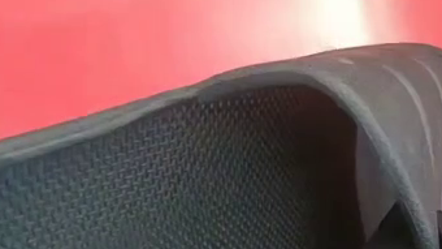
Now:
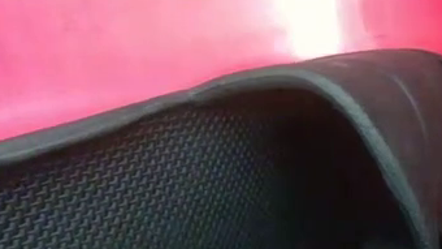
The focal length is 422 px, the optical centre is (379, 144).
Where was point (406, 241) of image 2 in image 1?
on the gripper
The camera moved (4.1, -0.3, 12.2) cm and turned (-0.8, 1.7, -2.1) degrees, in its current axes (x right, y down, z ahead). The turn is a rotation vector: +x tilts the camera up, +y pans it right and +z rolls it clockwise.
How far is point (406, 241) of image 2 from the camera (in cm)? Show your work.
Same point in image 1: it moves with the camera, so can't triangulate
Estimated depth ~ 7.9 cm
